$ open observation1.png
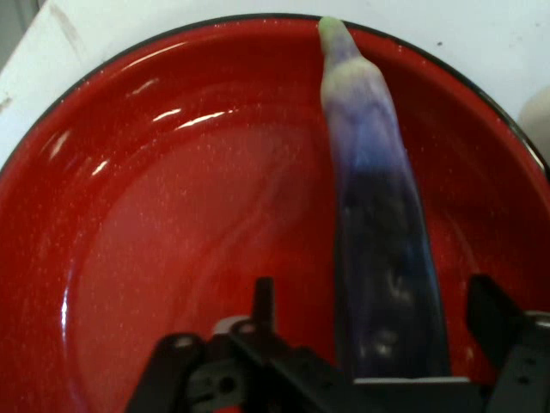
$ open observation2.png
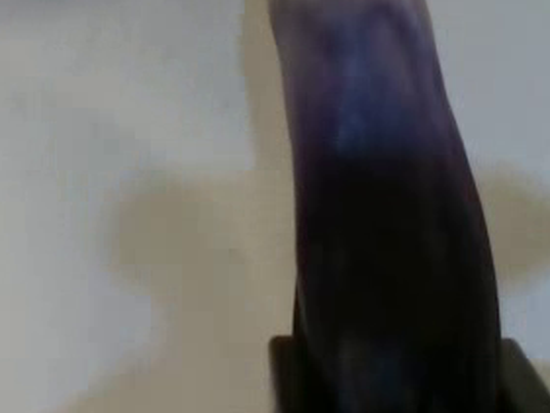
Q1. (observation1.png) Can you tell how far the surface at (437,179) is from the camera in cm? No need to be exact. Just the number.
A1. 22

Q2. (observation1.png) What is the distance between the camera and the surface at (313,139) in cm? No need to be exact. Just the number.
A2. 23

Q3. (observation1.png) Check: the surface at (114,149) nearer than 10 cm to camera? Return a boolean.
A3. False

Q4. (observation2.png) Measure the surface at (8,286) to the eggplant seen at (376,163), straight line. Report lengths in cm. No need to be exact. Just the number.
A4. 14

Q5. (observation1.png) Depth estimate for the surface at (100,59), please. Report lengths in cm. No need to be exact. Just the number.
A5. 25

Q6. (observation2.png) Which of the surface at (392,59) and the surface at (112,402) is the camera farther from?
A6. surface at (112,402)

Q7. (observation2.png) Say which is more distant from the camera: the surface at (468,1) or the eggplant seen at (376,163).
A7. surface at (468,1)

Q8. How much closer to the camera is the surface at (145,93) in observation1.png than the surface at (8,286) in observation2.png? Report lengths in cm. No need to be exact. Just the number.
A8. 6

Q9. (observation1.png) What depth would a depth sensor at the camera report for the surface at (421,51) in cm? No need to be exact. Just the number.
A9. 20

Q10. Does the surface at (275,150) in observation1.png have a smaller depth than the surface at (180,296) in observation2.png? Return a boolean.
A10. True

